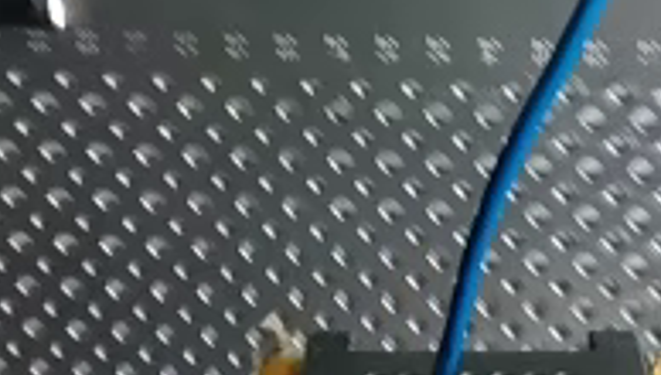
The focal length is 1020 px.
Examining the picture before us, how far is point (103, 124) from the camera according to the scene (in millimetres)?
434

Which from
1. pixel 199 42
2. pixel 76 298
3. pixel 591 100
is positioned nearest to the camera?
pixel 591 100

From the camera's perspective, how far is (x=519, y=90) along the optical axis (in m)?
0.394

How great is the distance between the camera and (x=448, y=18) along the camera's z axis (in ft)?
1.282

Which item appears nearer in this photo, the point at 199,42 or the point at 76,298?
the point at 199,42

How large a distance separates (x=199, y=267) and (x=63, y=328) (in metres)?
0.071

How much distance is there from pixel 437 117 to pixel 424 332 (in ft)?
0.305

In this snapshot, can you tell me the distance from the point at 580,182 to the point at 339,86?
0.103 meters

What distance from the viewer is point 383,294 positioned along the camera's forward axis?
43.0cm

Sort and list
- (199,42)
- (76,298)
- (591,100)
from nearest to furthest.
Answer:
(591,100)
(199,42)
(76,298)

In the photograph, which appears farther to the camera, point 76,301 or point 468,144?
point 76,301

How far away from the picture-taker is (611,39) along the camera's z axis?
37.9cm

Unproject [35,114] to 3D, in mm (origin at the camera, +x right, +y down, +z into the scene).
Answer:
(-119, -29, 439)

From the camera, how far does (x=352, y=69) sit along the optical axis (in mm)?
405

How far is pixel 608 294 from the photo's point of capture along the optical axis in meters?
0.409

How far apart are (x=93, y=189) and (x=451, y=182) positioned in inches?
5.91

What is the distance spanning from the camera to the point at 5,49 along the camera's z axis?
43.3 centimetres

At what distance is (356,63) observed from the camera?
0.404 metres

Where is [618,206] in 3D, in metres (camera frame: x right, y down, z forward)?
(0.114, 0.007, 0.397)

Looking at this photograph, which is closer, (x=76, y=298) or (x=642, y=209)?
(x=642, y=209)

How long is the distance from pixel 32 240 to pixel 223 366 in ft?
0.317

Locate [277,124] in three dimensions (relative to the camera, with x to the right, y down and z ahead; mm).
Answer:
(-21, -25, 418)

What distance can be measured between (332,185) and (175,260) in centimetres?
7.7
